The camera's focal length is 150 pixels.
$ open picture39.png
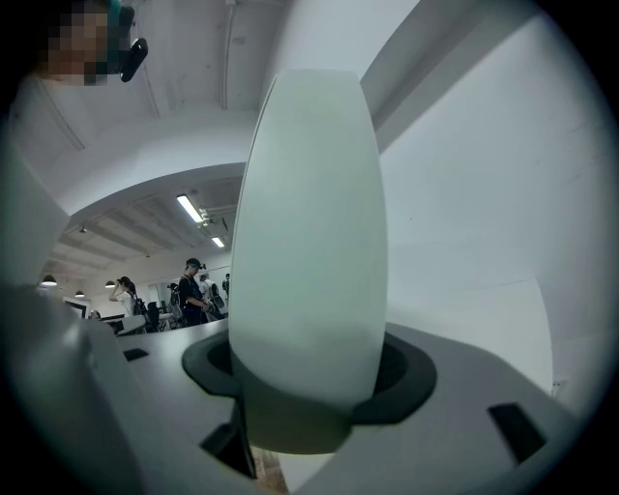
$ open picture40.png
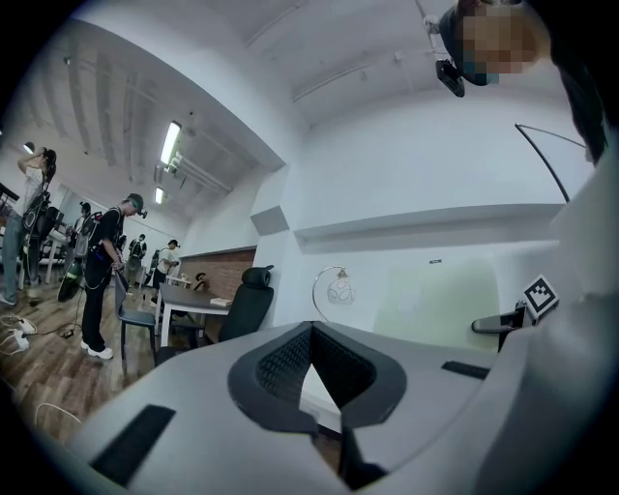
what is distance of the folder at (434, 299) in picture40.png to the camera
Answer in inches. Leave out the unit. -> 23.9
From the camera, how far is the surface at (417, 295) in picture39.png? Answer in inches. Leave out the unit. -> 19.3
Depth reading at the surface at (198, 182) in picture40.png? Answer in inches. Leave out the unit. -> 101.4
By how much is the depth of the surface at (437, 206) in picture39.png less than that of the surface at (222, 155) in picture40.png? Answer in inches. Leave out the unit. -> 71.1
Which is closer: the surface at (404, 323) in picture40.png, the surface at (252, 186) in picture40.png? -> surface at (404, 323) in picture40.png
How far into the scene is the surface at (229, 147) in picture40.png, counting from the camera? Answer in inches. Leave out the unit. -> 80.4
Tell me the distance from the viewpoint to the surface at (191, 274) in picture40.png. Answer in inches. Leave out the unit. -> 118.5
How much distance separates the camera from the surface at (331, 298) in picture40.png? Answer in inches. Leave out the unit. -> 24.9
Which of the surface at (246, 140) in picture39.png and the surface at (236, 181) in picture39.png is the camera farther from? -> surface at (236, 181) in picture39.png
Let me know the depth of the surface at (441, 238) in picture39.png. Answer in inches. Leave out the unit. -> 14.8
